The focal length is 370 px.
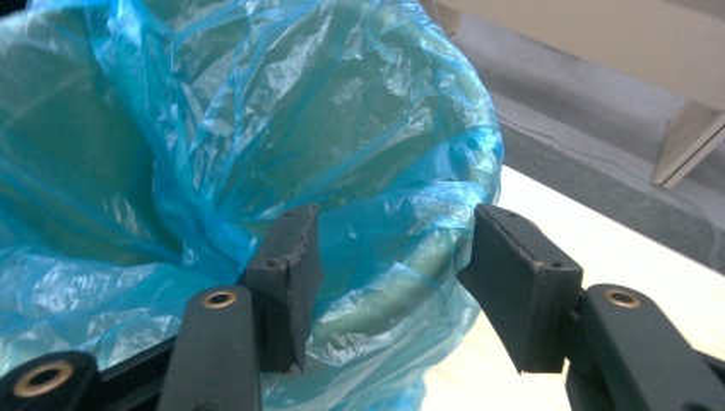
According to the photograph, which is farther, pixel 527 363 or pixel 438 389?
pixel 438 389

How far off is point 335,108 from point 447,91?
68mm

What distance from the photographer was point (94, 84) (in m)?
0.201

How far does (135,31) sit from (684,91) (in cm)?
158.0

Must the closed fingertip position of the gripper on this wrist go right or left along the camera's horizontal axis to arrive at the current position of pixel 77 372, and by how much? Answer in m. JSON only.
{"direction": "left", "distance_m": 0.050}

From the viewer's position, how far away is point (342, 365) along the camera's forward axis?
0.088 meters

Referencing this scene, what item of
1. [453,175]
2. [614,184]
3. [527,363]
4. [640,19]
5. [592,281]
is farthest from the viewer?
[614,184]

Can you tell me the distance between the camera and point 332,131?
0.697 feet

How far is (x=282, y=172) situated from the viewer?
0.229m

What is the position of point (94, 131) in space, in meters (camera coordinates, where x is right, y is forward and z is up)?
(-0.149, 0.206, 0.041)

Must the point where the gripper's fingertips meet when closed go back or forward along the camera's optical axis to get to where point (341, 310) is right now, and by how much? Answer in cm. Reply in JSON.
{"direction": "back", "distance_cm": 2.3}

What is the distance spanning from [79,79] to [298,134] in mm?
117

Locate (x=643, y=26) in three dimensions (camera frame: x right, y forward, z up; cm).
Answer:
(89.3, 116.8, 56.6)

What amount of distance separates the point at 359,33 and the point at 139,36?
0.117 metres

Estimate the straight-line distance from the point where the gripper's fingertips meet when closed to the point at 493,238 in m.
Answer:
0.033

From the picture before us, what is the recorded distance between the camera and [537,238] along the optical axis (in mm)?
81

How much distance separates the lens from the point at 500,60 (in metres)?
1.913

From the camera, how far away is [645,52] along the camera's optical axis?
3.958 feet

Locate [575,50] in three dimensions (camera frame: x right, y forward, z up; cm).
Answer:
(76.4, 132.1, 55.4)

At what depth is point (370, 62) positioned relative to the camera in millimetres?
192

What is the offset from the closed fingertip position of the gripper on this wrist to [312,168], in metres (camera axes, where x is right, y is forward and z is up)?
(-0.038, 0.110, 0.028)

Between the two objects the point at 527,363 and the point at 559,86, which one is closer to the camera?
the point at 527,363

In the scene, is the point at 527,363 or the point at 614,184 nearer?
the point at 527,363

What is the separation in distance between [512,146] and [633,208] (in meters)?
0.475

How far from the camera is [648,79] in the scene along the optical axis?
124.7cm

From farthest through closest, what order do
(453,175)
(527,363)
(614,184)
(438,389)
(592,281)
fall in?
(614,184), (592,281), (438,389), (453,175), (527,363)

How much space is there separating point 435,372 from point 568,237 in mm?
204
